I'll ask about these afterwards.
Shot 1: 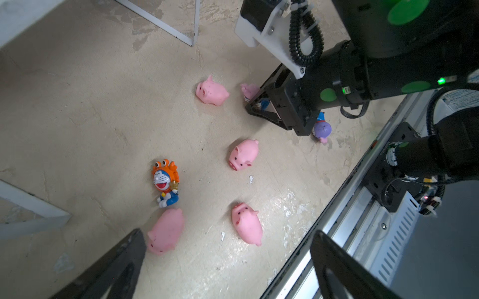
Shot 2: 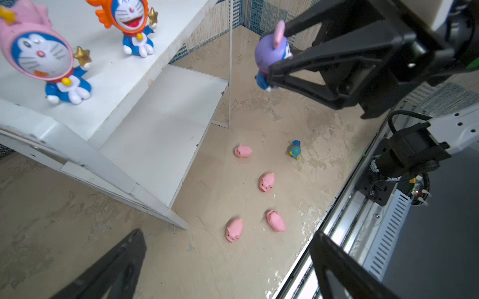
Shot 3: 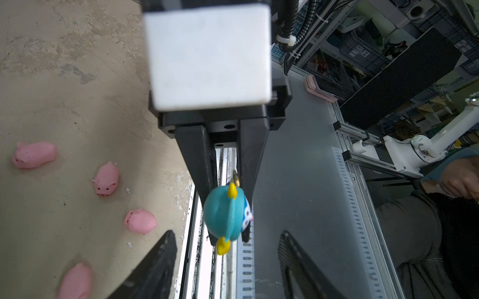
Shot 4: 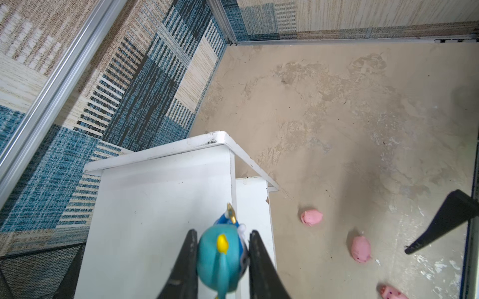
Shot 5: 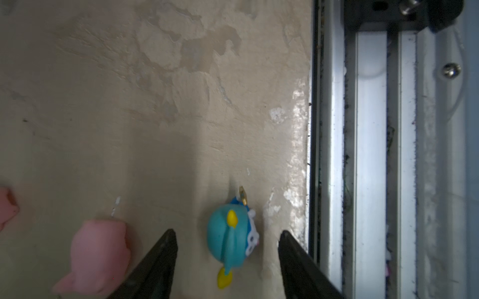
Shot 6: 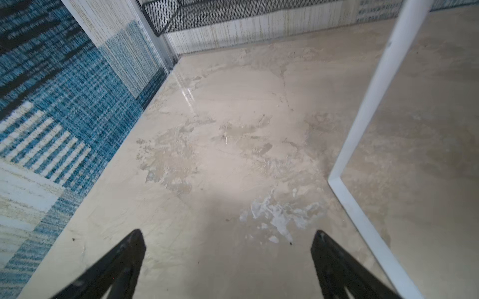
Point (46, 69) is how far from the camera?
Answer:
Around 24.4 cm.
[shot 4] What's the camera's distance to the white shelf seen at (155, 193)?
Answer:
About 18.7 cm from the camera.
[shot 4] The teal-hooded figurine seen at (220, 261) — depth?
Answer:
Maybe 7.0 cm.
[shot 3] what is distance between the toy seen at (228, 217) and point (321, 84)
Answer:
roughly 76.9 cm
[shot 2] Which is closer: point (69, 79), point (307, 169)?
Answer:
Looks like point (69, 79).
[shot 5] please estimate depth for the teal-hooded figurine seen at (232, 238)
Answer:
7.9 cm.
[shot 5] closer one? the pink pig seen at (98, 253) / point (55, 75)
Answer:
the pink pig seen at (98, 253)
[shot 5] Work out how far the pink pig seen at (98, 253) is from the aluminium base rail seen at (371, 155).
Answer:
The distance is about 19.3 cm.
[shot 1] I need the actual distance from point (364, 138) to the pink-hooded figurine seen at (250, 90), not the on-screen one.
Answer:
Roughly 24.8 cm.
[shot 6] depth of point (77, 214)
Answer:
It's 21.8 cm away.
